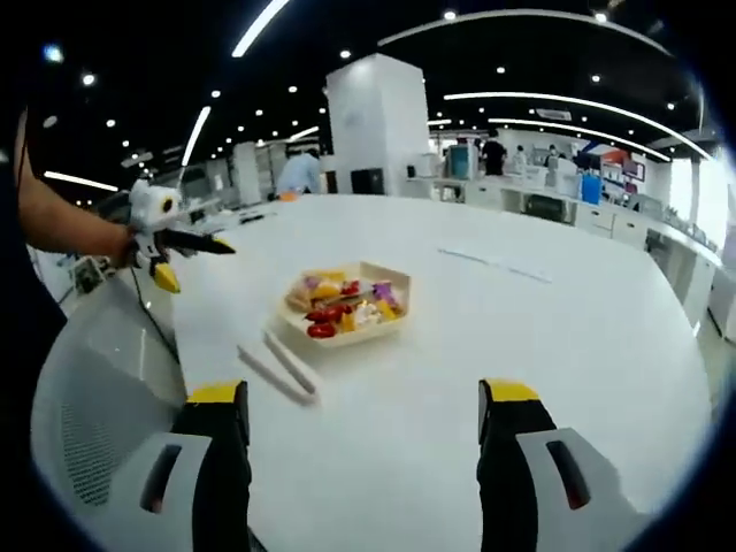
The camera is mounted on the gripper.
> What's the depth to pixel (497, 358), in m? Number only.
0.255
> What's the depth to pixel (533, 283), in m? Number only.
0.396
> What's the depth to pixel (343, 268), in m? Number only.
0.457
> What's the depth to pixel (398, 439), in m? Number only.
0.185
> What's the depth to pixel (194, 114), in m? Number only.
2.946
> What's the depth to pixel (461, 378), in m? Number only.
0.239
